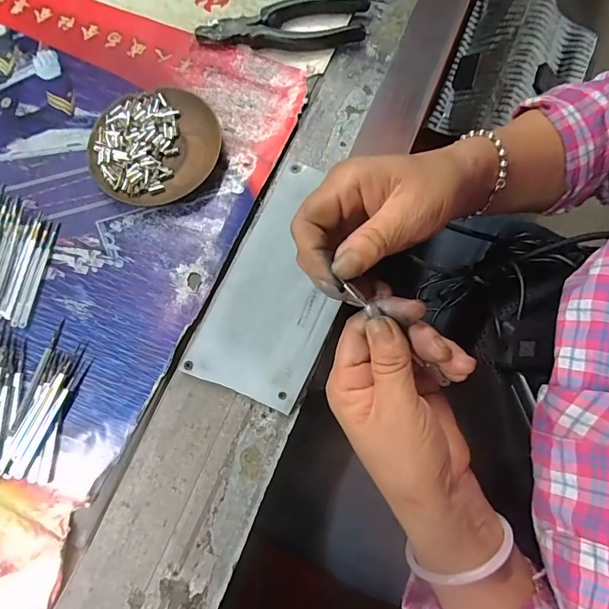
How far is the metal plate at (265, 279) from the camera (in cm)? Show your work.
Edges: (323, 172), (224, 387)
Physical span ≈ 19.5 cm
Span in the image = √((323 − 224)² + (387 − 172)²) = 237 px
Focal length ≈ 420 px
Depth = focal length × physical span ÷ span in the image = 420 × 19.5 ÷ 237 = 34.6 cm
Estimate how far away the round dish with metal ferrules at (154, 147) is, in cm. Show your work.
Edges: (87, 147), (221, 147)
Physical span ≈ 12.1 cm
Span in the image = 221 − 87 = 134 px
Depth = focal length × physical span ÷ span in the image = 420 × 12.1 ÷ 134 = 37.9 cm
